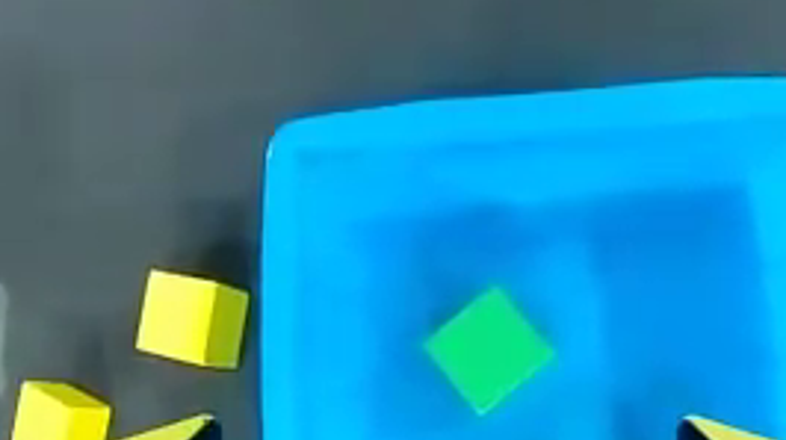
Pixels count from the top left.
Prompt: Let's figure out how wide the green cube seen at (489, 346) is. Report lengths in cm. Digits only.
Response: 2.8

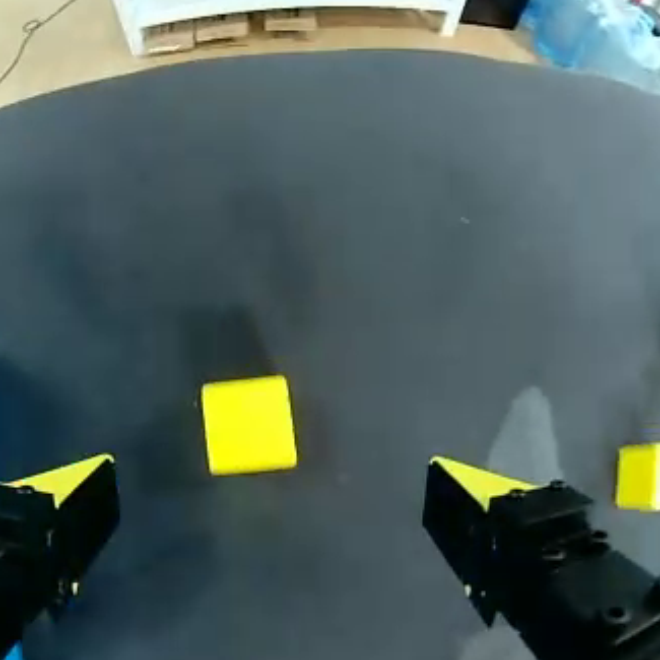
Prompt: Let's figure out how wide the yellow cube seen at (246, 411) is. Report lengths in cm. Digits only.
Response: 2.9

